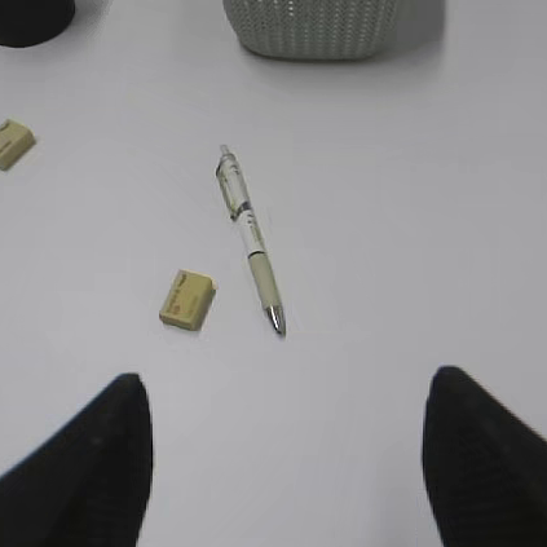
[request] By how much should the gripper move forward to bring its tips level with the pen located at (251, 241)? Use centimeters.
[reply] 27.2
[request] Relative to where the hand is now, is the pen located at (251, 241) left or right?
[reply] left
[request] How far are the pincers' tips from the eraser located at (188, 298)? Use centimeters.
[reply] 25.7
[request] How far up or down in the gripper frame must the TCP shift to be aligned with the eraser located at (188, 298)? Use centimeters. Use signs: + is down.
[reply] 8.6
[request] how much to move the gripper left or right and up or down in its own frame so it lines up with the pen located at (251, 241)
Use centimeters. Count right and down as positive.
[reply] (-1.9, 6.4)
